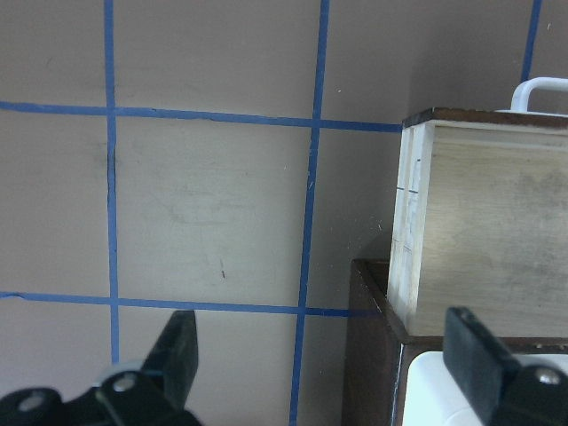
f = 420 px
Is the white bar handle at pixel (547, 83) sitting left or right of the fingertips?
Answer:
right
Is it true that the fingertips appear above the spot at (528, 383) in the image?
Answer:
yes
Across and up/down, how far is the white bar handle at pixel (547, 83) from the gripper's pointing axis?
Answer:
right 0.194 meters, then up 0.104 meters
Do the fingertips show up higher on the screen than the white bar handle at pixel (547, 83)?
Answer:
no
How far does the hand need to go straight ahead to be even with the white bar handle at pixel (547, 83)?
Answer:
0.210 meters
